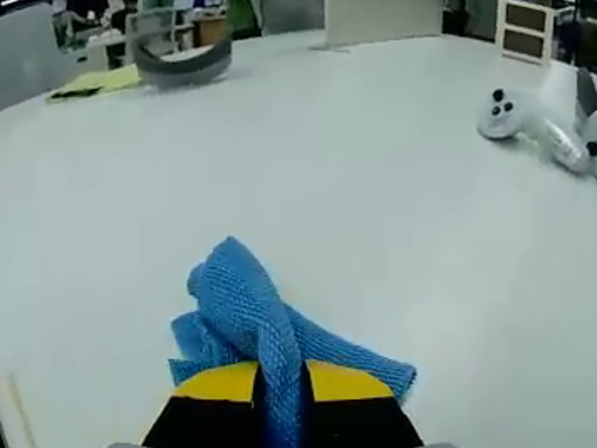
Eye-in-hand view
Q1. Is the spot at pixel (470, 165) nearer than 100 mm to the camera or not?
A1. no

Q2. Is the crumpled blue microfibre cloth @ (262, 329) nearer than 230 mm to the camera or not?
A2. yes

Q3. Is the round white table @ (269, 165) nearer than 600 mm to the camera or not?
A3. yes

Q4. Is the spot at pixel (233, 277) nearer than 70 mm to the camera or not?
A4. no

